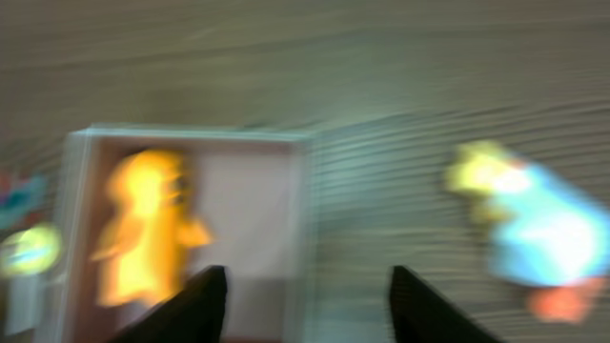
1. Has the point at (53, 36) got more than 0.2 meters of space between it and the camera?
Yes
